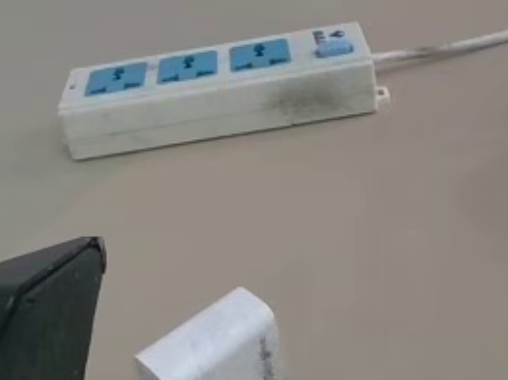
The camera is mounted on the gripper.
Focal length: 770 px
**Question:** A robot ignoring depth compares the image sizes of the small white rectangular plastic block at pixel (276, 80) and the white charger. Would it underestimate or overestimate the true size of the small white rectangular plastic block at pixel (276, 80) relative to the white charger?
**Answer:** underestimate

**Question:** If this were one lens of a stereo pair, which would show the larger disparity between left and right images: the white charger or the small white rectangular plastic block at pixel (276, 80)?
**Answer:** the white charger

